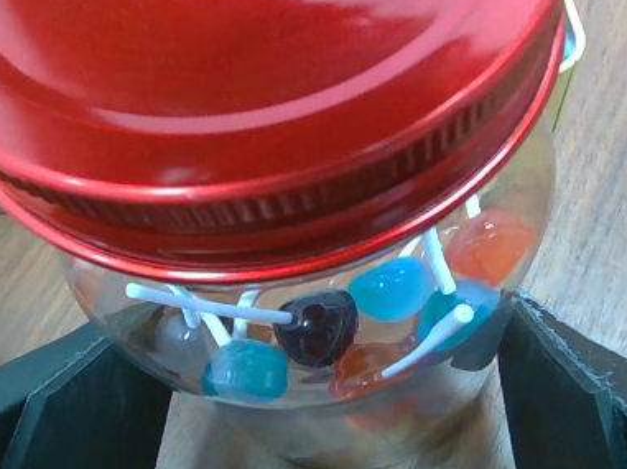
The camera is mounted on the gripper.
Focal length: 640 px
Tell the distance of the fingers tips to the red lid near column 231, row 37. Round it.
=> Estimated at 10cm.
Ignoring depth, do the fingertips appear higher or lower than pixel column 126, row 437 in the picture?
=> In the picture, the fingertips appear higher than pixel column 126, row 437.
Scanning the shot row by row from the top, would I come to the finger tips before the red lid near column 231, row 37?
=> No.
